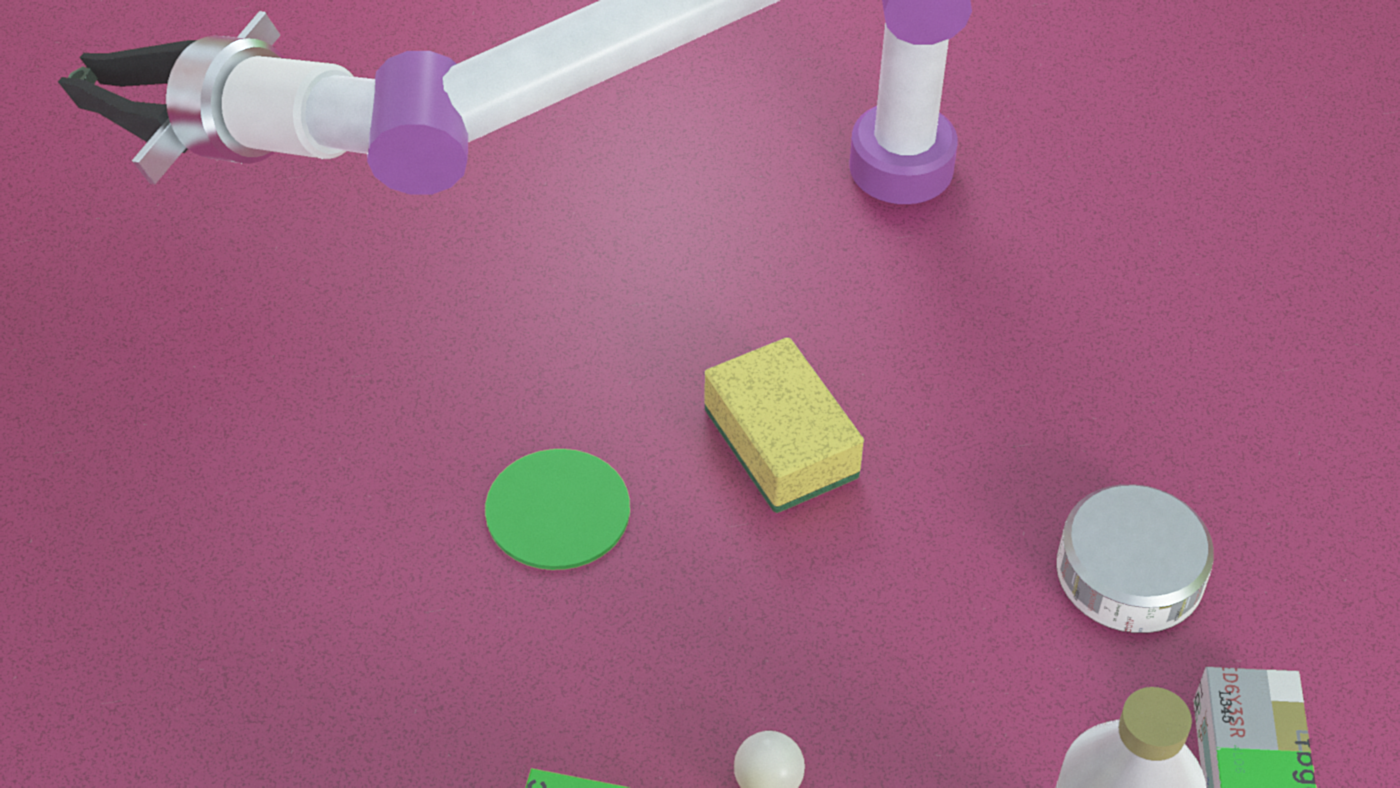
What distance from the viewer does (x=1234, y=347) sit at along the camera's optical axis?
1.31 meters

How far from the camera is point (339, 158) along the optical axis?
1.41 m

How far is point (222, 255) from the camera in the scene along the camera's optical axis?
1.36m

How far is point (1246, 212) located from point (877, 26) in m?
0.30

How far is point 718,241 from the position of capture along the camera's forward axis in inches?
53.84

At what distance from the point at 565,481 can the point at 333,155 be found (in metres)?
0.23

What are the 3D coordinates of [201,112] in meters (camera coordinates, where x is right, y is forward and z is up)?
(-0.288, 1.196, 0.162)

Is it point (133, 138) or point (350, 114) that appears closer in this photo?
point (350, 114)

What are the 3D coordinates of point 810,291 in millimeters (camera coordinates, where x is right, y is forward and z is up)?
(71, 1340, 66)

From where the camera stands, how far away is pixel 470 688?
1.15 meters

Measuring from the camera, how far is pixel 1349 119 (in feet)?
4.74

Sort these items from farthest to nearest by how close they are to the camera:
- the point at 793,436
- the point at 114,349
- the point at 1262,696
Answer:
1. the point at 114,349
2. the point at 793,436
3. the point at 1262,696

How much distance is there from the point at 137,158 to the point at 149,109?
38mm

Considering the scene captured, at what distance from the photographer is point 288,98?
3.818ft

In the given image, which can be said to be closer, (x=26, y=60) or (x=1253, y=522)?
(x=1253, y=522)

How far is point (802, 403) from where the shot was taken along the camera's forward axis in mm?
1233

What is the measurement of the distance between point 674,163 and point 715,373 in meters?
0.22
